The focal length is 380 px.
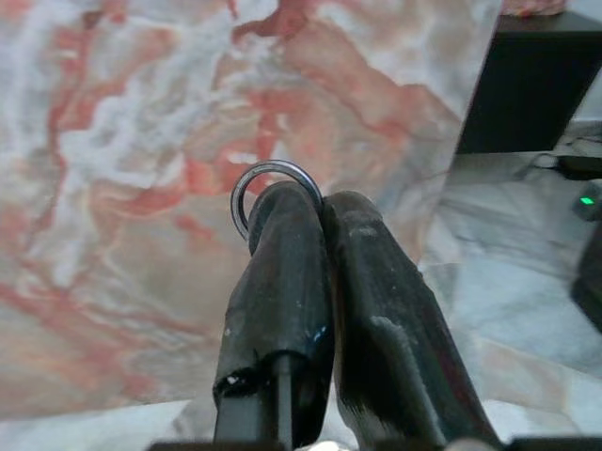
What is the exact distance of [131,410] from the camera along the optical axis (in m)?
0.75

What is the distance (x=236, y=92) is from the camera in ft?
0.91

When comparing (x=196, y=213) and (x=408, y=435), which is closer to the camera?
(x=408, y=435)

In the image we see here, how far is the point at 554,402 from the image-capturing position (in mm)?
784

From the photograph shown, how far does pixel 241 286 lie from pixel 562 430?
96.9cm

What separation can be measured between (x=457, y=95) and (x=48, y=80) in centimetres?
30.4

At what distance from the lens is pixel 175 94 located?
27.4cm

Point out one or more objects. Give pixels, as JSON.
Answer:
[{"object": "metal key ring", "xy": [274, 178]}]

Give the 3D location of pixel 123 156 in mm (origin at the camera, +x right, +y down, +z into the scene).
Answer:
(-137, -50, 298)

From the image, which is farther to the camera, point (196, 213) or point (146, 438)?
point (146, 438)

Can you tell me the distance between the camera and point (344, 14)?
0.26 metres

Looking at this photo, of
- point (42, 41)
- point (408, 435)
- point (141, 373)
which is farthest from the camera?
point (141, 373)

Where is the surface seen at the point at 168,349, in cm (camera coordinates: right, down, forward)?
(-15.8, 16.0, 46.1)

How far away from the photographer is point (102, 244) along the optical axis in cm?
34.9

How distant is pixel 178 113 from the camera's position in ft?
0.93

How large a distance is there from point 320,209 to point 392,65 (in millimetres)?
228

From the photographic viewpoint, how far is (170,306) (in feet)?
1.36

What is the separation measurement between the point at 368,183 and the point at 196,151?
0.509 feet
